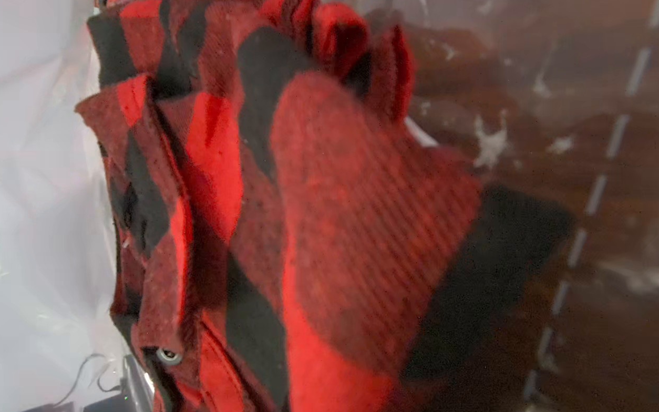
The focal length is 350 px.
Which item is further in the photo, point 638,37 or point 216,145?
point 216,145

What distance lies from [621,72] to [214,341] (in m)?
0.119

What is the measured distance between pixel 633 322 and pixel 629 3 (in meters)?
0.052

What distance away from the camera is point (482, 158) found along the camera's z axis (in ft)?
0.271

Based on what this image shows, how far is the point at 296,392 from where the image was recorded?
6.8cm

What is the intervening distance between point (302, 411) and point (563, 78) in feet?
0.250

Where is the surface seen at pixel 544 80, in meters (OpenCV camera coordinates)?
(0.042, -0.024, 0.072)

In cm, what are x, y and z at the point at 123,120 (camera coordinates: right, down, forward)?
(-7.4, -2.9, 12.0)

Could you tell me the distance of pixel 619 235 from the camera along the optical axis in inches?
2.65

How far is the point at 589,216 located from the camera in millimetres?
70

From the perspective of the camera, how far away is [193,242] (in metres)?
0.109

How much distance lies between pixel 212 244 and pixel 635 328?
0.318ft

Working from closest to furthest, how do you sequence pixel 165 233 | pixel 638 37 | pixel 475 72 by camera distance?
pixel 638 37 < pixel 475 72 < pixel 165 233

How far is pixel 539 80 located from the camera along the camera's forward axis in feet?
0.239

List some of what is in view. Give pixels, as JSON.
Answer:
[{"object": "red-and-black check shirt", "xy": [346, 203]}]

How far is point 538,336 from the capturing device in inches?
3.19

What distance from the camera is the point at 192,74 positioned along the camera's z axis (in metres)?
0.099

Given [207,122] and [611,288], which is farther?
[207,122]
